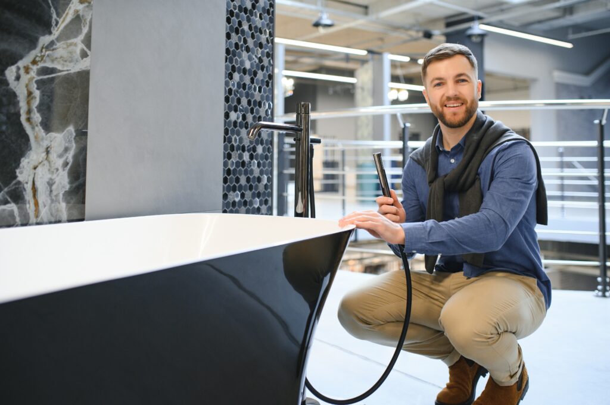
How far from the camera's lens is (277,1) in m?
7.36

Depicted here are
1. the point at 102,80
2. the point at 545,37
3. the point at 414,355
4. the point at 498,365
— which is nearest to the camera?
the point at 498,365

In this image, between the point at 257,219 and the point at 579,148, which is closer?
the point at 257,219

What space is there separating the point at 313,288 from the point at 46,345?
57 centimetres

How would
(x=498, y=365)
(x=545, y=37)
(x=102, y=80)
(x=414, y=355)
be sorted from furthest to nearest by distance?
(x=545, y=37) → (x=414, y=355) → (x=102, y=80) → (x=498, y=365)

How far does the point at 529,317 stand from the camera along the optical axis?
133cm

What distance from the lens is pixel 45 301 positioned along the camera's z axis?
609mm

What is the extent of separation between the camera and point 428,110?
2463 millimetres

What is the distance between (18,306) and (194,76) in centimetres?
134

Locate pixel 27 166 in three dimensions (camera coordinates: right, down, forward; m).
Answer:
(-0.74, -0.09, 1.38)

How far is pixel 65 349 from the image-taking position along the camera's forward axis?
2.13 feet

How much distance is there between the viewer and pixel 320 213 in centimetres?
665

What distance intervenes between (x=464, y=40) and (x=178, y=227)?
8.82 meters

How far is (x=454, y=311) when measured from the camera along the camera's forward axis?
1.30 metres

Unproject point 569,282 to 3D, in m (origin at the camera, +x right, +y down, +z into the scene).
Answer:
(3.34, 1.01, 6.57)

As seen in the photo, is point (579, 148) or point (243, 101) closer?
point (243, 101)

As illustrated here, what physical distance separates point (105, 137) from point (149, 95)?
0.21 m

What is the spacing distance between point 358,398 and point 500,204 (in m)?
0.61

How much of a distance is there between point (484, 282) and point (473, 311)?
0.41 feet

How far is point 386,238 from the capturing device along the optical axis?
1.29 m

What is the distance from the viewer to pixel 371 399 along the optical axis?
1.55 metres

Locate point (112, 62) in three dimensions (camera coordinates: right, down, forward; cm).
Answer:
(-57, -41, 153)
